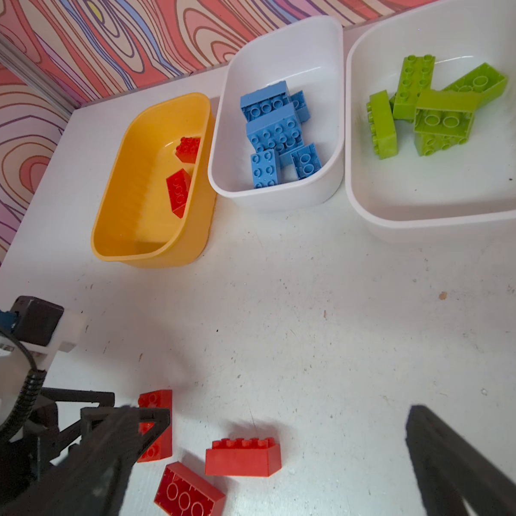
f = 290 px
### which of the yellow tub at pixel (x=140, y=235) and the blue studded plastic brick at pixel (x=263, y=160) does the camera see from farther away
That's the yellow tub.

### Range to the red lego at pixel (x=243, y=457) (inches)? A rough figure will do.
10 inches or so.

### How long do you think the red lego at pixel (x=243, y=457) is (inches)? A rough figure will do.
Looks like 3 inches.

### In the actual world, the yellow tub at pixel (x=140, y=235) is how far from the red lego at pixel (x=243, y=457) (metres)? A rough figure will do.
About 0.33 metres, straight-line.

